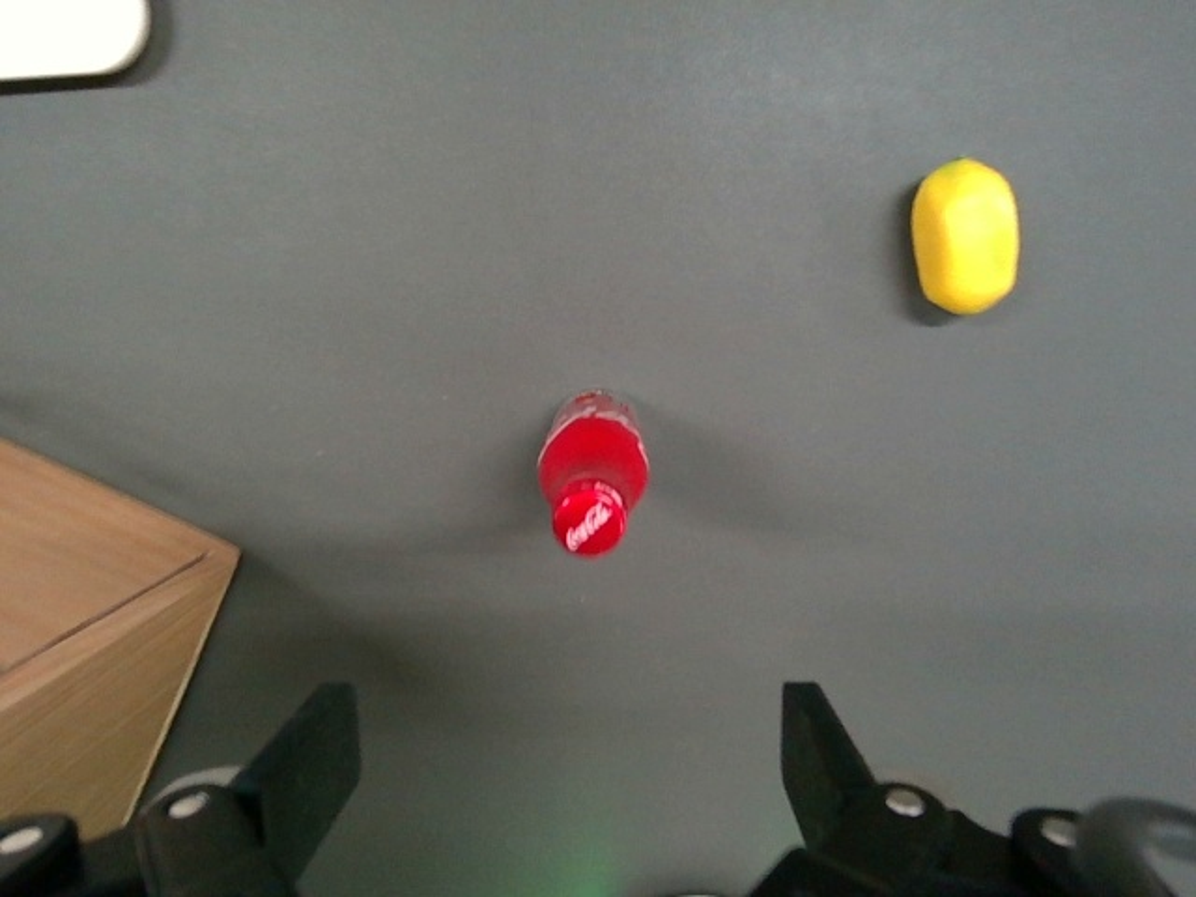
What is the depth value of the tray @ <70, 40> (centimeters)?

40 cm

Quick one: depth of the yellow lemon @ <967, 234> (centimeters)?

38 cm

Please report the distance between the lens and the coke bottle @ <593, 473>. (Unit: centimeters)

29 cm

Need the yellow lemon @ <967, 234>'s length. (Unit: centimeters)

8 cm

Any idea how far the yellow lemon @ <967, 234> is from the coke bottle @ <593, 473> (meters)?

0.25 m

